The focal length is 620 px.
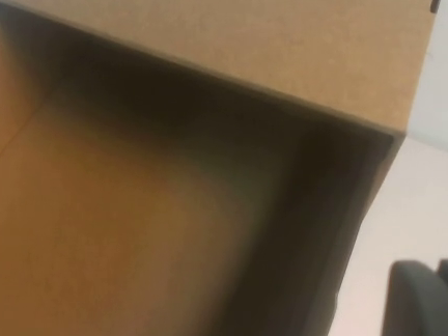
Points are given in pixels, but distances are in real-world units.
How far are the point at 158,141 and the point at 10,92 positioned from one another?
121 millimetres

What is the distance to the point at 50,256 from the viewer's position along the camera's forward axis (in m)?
0.444

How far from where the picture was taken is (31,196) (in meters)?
0.470

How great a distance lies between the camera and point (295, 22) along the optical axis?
0.428 metres

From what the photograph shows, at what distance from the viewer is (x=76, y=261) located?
444 millimetres

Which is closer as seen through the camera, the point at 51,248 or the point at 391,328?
the point at 391,328

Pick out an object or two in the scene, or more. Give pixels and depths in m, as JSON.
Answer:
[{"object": "pulled-out shoe box drawer", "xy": [78, 241], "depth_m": 0.452}, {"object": "pale tabletop", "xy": [393, 203], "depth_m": 0.745}, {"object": "brown cardboard shoe box", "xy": [222, 23], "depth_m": 0.414}]

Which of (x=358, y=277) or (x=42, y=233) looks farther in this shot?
(x=358, y=277)

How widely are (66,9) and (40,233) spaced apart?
162 millimetres

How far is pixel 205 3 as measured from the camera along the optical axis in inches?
16.87

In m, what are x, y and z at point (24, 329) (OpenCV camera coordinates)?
(-0.133, 0.108, 0.412)

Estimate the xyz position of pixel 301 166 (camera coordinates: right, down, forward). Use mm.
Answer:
(64, -1, 515)

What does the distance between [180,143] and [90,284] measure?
14.4 cm

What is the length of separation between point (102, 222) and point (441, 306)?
1.279 feet

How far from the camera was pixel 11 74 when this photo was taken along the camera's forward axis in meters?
0.467

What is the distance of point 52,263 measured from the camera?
1.448 feet

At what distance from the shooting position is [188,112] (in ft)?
1.762

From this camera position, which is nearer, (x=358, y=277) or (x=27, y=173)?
(x=27, y=173)
